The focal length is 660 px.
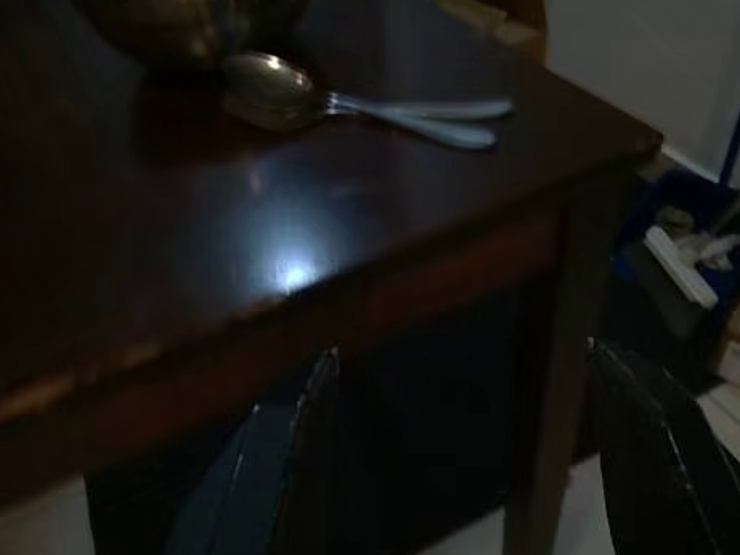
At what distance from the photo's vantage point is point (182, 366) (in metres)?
0.31

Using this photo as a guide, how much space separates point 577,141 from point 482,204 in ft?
0.27

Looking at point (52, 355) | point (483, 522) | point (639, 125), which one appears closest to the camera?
point (52, 355)

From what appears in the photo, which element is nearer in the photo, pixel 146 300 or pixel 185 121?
pixel 146 300

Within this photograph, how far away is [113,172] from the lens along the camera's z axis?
41.5cm

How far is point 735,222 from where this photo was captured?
1.24 m

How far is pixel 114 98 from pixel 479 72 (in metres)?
0.26

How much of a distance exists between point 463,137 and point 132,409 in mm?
234

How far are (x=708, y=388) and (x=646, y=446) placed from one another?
1.10 metres

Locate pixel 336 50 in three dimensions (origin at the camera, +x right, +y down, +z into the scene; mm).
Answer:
(-25, -172, 501)

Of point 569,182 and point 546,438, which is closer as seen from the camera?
point 569,182

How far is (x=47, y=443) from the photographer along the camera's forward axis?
30.2cm

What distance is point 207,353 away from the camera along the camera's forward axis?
0.31 meters

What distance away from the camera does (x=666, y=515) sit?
0.250 ft

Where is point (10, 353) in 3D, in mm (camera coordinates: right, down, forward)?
(-163, 35, 307)

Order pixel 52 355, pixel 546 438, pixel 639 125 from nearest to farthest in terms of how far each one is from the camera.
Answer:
pixel 52 355 < pixel 639 125 < pixel 546 438

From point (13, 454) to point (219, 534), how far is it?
27.3 cm

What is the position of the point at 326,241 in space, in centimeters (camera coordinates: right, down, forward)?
(-2.2, -1.8, 34.2)

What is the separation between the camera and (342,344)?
35.1cm

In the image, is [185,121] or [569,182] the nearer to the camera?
[569,182]

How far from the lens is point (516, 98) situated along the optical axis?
0.42m

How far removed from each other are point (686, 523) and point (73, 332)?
0.974 ft

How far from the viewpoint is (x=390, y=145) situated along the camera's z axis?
0.40 metres
